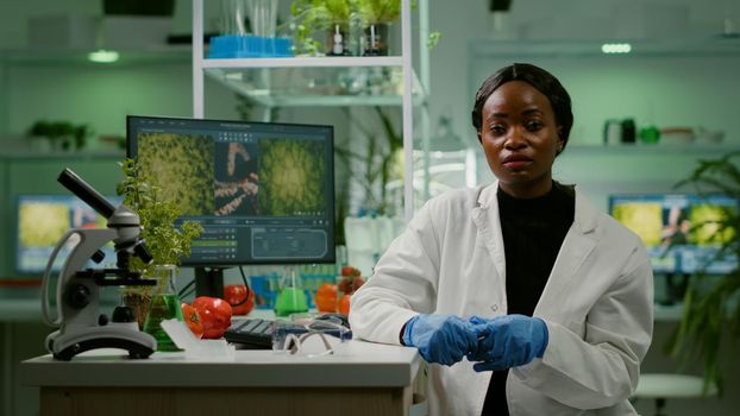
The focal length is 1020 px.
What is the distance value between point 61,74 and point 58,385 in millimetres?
4567

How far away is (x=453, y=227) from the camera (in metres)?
2.13

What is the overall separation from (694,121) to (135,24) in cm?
310

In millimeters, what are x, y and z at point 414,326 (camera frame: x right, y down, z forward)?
(80, 212, 1834)

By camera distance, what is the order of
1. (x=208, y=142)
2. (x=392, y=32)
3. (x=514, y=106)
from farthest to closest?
(x=392, y=32)
(x=208, y=142)
(x=514, y=106)

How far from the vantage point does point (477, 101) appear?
211 cm

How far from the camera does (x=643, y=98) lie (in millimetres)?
5645

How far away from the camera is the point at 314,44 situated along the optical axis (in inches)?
122

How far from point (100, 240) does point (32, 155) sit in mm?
4119

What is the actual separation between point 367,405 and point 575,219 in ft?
2.24

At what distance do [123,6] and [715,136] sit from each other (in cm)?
329

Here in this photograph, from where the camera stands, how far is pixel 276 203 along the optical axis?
267 cm

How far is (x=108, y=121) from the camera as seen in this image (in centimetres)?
583

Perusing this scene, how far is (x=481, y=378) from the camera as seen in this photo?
2002 millimetres

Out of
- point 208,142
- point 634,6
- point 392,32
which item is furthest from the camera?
point 634,6

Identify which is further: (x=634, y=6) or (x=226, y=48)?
(x=634, y=6)

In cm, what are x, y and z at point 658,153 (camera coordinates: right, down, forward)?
(157, -29, 556)

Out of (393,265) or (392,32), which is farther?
(392,32)

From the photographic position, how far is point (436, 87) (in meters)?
5.47

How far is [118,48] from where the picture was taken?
5496mm

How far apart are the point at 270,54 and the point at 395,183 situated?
6.09 feet

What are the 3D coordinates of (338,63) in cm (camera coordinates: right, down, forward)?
(-9, -41, 291)

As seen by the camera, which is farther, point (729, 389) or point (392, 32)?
point (729, 389)
